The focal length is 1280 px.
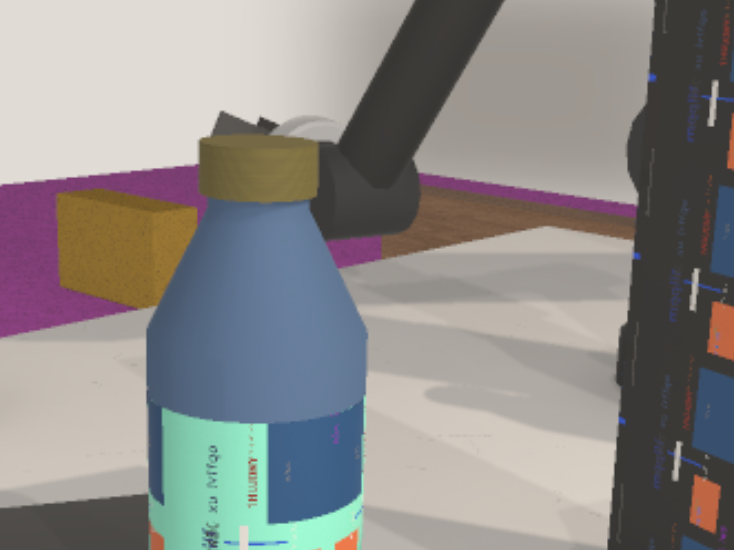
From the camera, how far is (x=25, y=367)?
2.235ft

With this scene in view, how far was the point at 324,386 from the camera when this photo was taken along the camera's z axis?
31.7 centimetres

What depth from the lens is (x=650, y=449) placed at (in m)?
0.41

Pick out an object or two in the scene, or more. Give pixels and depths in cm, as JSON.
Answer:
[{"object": "bottle", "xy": [256, 469], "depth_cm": 31.4}]

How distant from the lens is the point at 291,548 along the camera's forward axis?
32.1 centimetres

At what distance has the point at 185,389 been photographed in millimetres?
315

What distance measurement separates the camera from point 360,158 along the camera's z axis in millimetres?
760
